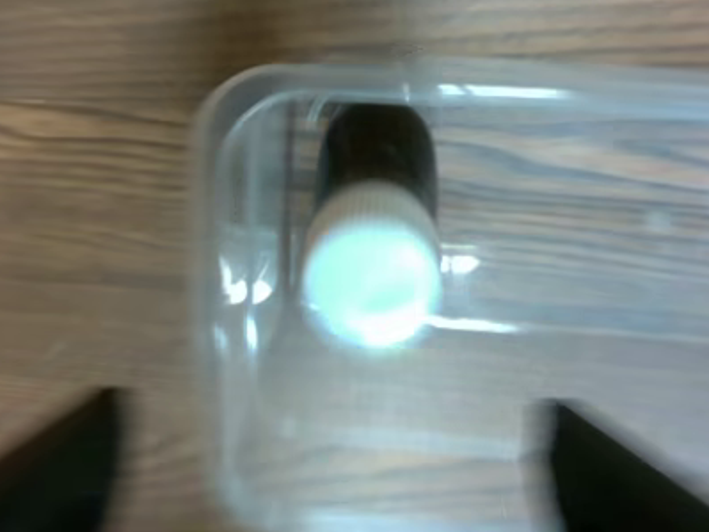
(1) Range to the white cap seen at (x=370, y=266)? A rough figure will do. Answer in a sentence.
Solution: The distance between the lens and the white cap seen at (x=370, y=266) is 0.11 m.
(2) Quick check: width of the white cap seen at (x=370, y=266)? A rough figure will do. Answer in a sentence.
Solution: The estimated width of the white cap seen at (x=370, y=266) is 0.03 m.
